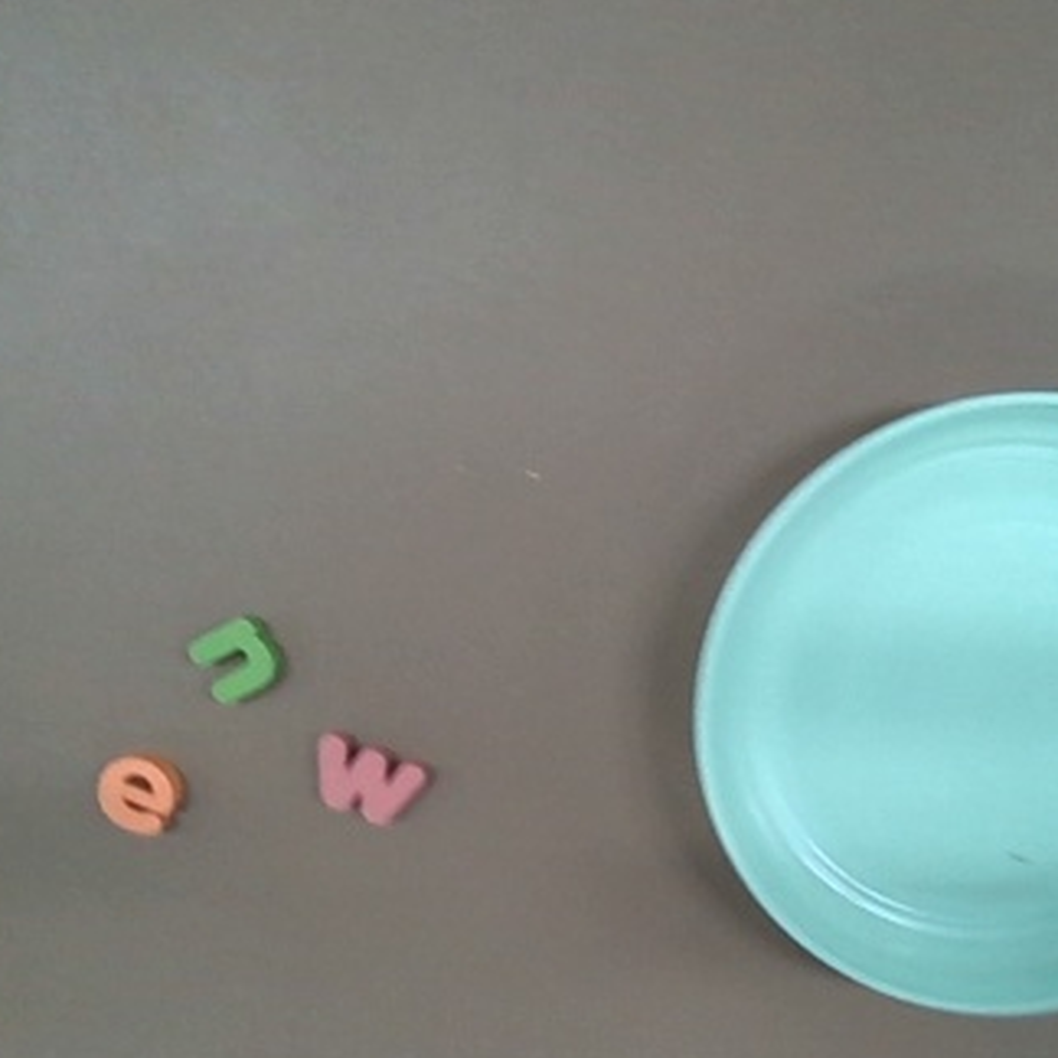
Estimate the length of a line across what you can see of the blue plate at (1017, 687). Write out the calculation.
Real size ≈ 19.8 cm
Edge pixels: (1018, 396), (1018, 1010)
Size in the image = 1010 - 396 = 614 px
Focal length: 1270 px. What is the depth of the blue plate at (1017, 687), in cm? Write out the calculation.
Distance from the camera = focal length * real size / size in the image = 1270 * 19.8 / 614 = 41.0 cm
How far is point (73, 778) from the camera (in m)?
0.429
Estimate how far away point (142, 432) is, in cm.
40.4
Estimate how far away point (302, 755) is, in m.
0.425
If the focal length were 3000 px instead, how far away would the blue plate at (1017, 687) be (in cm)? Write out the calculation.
Distance from the camera = focal length * real size / size in the image = 3000 * 19.8 / 614 = 96.7 cm
